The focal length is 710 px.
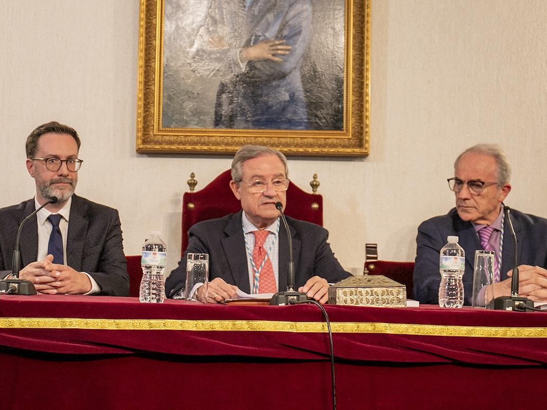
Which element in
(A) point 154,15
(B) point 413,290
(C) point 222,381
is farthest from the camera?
(A) point 154,15

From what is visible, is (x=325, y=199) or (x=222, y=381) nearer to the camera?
(x=222, y=381)

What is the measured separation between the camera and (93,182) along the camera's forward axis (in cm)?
418

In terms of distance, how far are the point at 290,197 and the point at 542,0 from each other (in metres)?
1.97

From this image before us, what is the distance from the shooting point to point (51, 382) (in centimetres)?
218

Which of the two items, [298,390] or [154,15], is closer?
[298,390]

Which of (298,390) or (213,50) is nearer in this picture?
(298,390)

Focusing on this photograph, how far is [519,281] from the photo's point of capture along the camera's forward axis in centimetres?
282

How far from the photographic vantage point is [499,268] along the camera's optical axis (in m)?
3.34

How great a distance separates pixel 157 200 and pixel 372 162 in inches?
50.9

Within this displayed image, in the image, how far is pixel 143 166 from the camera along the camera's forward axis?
4.19 meters

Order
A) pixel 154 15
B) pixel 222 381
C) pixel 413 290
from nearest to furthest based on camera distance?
1. pixel 222 381
2. pixel 413 290
3. pixel 154 15

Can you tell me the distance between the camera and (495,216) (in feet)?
11.5

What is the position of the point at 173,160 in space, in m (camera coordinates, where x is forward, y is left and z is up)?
(4.20, 0.59, 0.26)

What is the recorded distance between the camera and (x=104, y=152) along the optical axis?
4.19 m

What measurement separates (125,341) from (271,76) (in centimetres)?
237

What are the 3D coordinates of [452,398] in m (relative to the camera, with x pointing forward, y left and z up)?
(2.21, -0.56, -0.60)

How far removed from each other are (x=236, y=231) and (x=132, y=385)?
1.32 m

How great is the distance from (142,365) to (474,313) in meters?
1.05

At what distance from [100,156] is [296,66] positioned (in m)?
1.27

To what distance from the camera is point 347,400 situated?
7.16 ft

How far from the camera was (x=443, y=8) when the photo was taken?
4.28 metres

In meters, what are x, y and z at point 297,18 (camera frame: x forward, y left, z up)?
(4.19, -0.14, 1.10)
